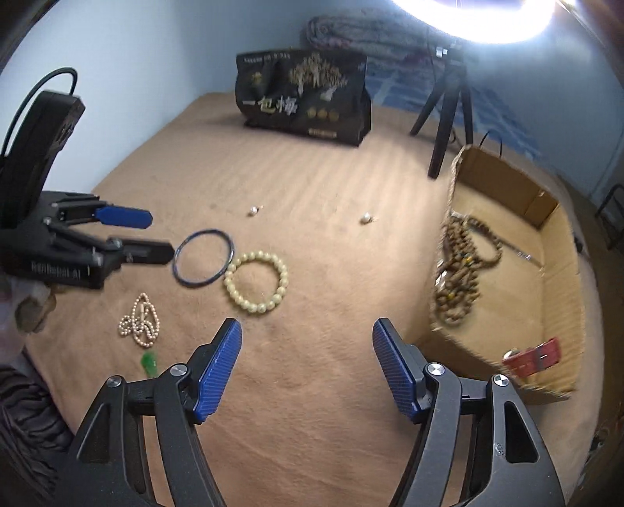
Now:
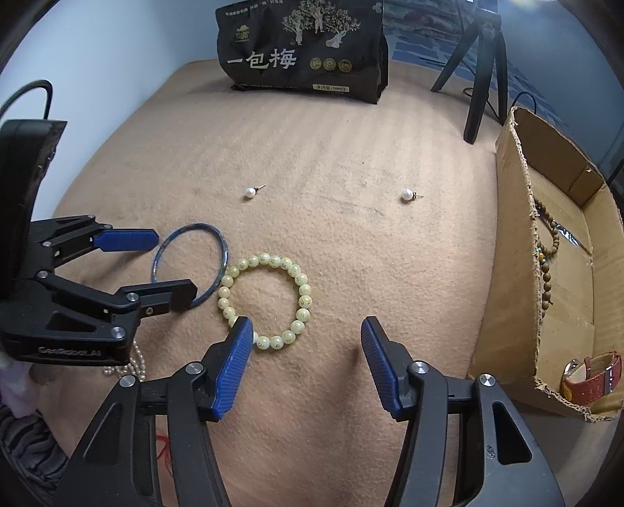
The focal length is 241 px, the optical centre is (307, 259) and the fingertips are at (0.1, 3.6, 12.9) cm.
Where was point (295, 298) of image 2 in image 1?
[277, 280]
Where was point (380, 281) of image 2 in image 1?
[337, 273]
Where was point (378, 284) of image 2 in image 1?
[335, 275]
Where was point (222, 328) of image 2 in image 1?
[224, 297]
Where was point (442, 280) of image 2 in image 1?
[384, 276]
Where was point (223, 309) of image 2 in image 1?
[226, 285]
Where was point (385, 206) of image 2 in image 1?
[348, 225]
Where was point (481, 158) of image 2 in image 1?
[438, 190]
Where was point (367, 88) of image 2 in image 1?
[351, 134]
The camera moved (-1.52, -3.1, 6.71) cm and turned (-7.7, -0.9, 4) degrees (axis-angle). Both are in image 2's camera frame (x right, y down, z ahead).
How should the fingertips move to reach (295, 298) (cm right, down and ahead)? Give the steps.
Match in image 1: (277, 280)
Lens distortion: small
Without the rotation = (277, 280) rotated by (7.7, 0.9, -4) degrees = (281, 249)
Parallax in y = 249 - 298 = -49 px
Pixels from centre = 249 - 259 = -10 px
Depth = (focal length × move down - pixels from centre × move ahead) / parallax = (241 × (-3.1) - (-10) × 6.71) / (-49) = (-747.1 - (-67.1)) / (-49) = -680 / (-49) = 13.9 cm
Right of the camera = (x - centre x) × depth / focal length = (295 - 307) × 13.9 / 241 = -0.7 cm
Down from the camera = (y - centre y) × depth / focal length = (298 - 259) × 13.9 / 241 = 2.2 cm
From the fingertips = (right, down, depth) - fingertips = (-0.7, 2.2, 13.9) - (0.1, 3.6, 12.9) = (-0.8, -1.4, 1.0) cm
Would the fingertips close on that exact spot? maybe
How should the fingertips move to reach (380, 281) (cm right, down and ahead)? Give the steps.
Match in image 1: (337, 273)
Lens distortion: small
Without the rotation = (337, 273) rotated by (7.7, 0.9, -4) degrees = (341, 238)
Parallax in y = 238 - 281 = -43 px
Pixels from centre = 238 - 259 = -21 px
Depth = (focal length × move down - pixels from centre × move ahead) / parallax = (241 × (-3.1) - (-21) × 6.71) / (-43) = (-747.1 - (-140.91)) / (-43) = -606.19 / (-43) = 14.1 cm
Right of the camera = (x - centre x) × depth / focal length = (380 - 307) × 14.1 / 241 = 4.3 cm
Down from the camera = (y - centre y) × depth / focal length = (281 - 259) × 14.1 / 241 = 1.3 cm
From the fingertips = (right, down, depth) - fingertips = (4.3, 1.3, 14.1) - (0.1, 3.6, 12.9) = (4.2, -2.3, 1.2) cm
Would the fingertips close on that exact spot? no
